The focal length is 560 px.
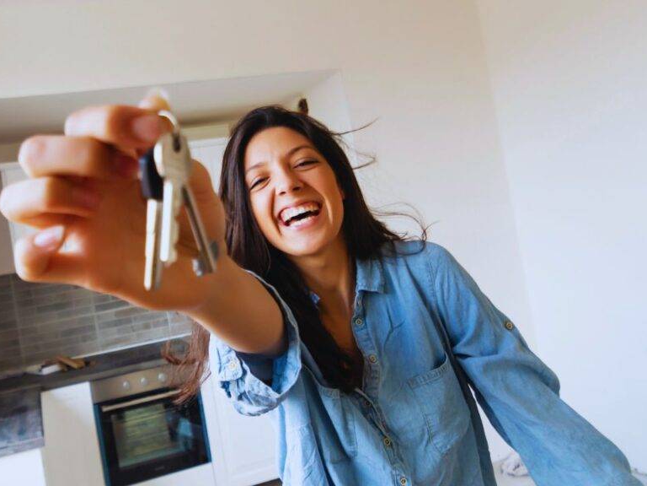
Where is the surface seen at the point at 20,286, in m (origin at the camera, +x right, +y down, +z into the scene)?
(-1.82, 0.26, 3.38)

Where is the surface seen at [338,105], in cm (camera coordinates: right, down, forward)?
(7, -70, 288)

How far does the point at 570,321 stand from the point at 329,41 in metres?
1.81

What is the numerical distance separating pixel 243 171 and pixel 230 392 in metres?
0.42

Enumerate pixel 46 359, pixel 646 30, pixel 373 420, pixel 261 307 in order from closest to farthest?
pixel 261 307, pixel 373 420, pixel 646 30, pixel 46 359

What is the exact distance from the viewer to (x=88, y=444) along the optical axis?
2775mm

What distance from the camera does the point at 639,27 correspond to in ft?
6.86

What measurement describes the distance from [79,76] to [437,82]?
68.4 inches

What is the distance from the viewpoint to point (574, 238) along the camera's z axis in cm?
262

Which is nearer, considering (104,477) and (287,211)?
(287,211)

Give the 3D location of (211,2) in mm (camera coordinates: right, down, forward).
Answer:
(-531, -1131, 2659)

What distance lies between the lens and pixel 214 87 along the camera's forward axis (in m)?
2.79

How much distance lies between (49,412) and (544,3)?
2.95m

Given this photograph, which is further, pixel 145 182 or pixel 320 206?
pixel 320 206

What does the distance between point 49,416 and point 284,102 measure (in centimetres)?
212

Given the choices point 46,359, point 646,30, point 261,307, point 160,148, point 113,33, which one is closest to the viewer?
point 160,148

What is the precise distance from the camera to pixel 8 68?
2421 millimetres

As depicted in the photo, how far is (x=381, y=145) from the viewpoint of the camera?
9.32 feet

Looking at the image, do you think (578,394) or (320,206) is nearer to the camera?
(320,206)

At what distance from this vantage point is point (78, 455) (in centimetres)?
274

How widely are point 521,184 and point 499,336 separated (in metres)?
2.10

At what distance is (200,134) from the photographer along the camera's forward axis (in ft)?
11.3

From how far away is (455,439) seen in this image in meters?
1.00
